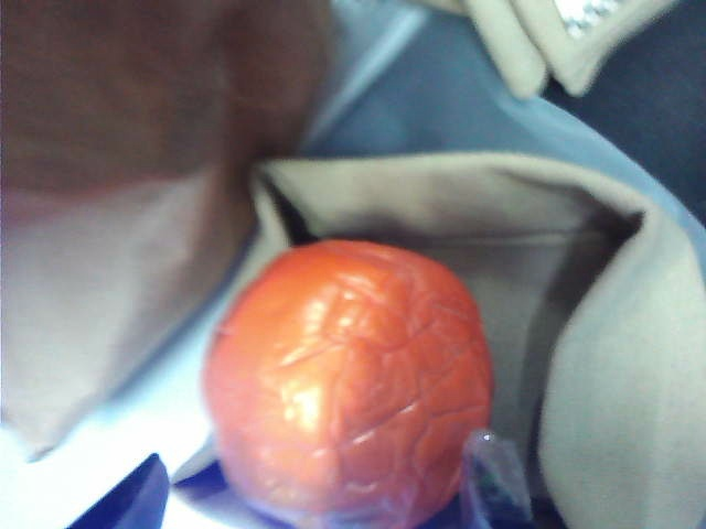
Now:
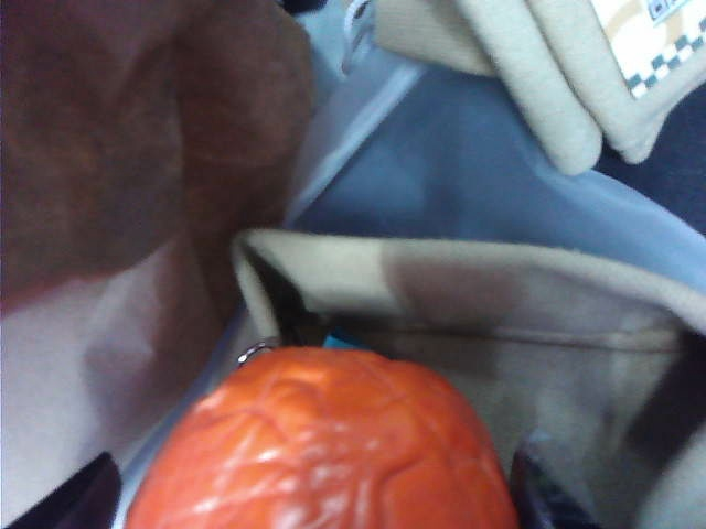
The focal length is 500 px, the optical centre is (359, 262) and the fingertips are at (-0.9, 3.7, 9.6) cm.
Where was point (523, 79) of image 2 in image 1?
[485, 16]
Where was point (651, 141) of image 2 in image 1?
[587, 77]
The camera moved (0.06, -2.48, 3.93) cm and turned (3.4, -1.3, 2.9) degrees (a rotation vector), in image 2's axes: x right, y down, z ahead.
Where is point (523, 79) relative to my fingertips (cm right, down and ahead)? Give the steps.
Match in image 1: (485, 16)
Lens distortion: small
Without the rotation = (485, 16) rotated by (-3.4, 1.3, -2.9) degrees = (482, 44)
Parallax in x = 482 − 523 = -41 px
Pixels from centre = 482 − 359 = 123 px
Depth = (focal length × move right − pixels from centre × move ahead) ÷ parallax = (500 × 0.06 − 123 × 3.93) ÷ (-41) = (30 − 483.39) ÷ (-41) = -453.39 ÷ (-41) = 11.1 cm
Right of the camera = (x − centre x) × depth ÷ focal length = (523 − 359) × 11.1 ÷ 500 = 3.6 cm
Down from the camera = (y − centre y) × depth ÷ focal length = (79 − 262) × 11.1 ÷ 500 = -4.1 cm
From the fingertips = (right, down, depth) − fingertips = (3.6, -4.1, 11.1) − (-0.9, 3.7, 9.6) = (4.5, -7.8, 1.5) cm
If I closed now, would that point be between the fingertips? no
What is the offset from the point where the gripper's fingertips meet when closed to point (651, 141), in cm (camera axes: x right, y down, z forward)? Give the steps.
Match in image 1: (587, 77)
Lens distortion: small
Without the rotation = (587, 77) rotated by (-3.4, 1.3, -2.9) degrees = (587, 97)
Parallax in x = 587 − 651 = -64 px
Pixels from centre = 587 − 359 = 228 px
Depth = (focal length × move right − pixels from centre × move ahead) ÷ parallax = (500 × 0.06 − 228 × 3.93) ÷ (-64) = (30 − 896.04) ÷ (-64) = -866.04 ÷ (-64) = 13.5 cm
Right of the camera = (x − centre x) × depth ÷ focal length = (651 − 359) × 13.5 ÷ 500 = 7.9 cm
Down from the camera = (y − centre y) × depth ÷ focal length = (141 − 262) × 13.5 ÷ 500 = -3.3 cm
From the fingertips = (right, down, depth) − fingertips = (7.9, -3.3, 13.5) − (-0.9, 3.7, 9.6) = (8.8, -7.0, 3.9) cm
If I closed now, would that point be between the fingertips? no
